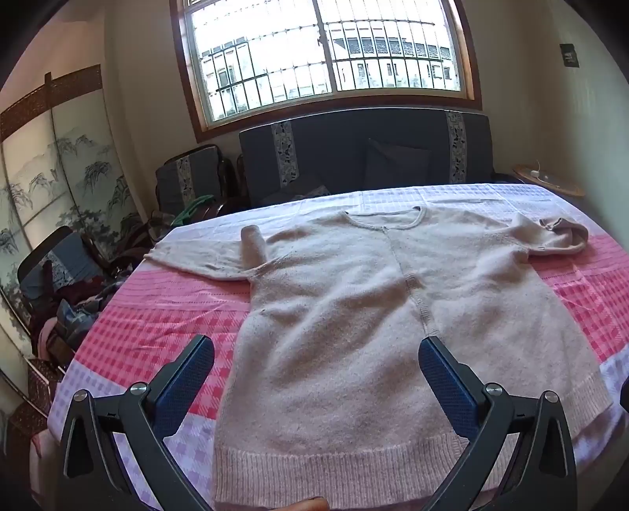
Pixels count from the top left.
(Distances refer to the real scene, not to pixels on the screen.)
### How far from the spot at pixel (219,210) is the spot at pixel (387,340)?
107.4 cm.

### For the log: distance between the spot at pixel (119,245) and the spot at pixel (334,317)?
169.8 cm.

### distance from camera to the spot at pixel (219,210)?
110.0 cm.

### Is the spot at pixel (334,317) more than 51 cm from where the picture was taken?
No.

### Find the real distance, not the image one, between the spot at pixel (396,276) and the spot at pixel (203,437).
30.7 cm.

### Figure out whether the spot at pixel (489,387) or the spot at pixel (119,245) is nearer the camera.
The spot at pixel (489,387).

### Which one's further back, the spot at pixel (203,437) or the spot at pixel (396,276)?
The spot at pixel (396,276).

